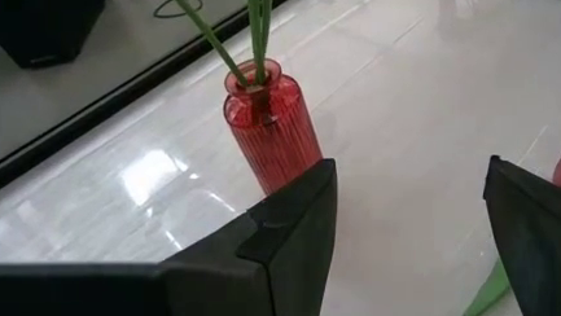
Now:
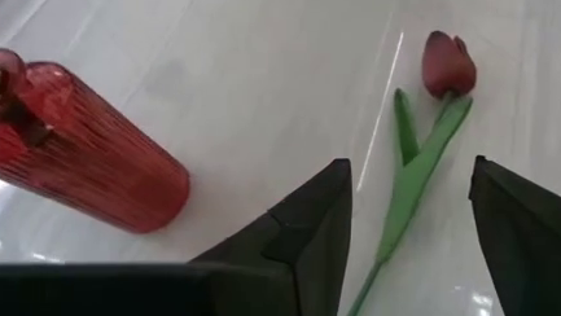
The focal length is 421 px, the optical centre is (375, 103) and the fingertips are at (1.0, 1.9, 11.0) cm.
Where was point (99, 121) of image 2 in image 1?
[300, 124]
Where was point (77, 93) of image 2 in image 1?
[297, 101]
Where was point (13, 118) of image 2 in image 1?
[260, 103]
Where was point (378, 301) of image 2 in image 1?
out of view
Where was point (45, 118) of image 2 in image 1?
[275, 111]
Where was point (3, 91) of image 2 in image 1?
[265, 85]
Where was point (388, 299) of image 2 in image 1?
out of view
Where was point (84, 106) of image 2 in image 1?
[298, 111]
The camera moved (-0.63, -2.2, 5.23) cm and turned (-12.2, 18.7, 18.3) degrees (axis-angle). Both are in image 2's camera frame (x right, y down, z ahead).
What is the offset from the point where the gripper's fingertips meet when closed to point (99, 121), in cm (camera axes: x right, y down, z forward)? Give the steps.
Match in image 1: (300, 124)
Lens distortion: too large to triangulate
Depth ≈ 19.7 cm
Right of the camera ≈ -13.1 cm
Down from the camera ≈ 0.8 cm
Offset = (right, down, depth) − fingertips = (-13.1, 0.8, 19.7) − (1.0, 1.9, 11.0) = (-14.1, -1.1, 8.7) cm
Between the fingers? no
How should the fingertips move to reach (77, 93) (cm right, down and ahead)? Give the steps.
Match in image 1: (297, 101)
Lens distortion: too large to triangulate
Depth ≈ 18.5 cm
Right of the camera ≈ -13.3 cm
Down from the camera ≈ -0.4 cm
Offset = (right, down, depth) − fingertips = (-13.3, -0.4, 18.5) − (1.0, 1.9, 11.0) = (-14.3, -2.3, 7.5) cm
Between the fingers? no
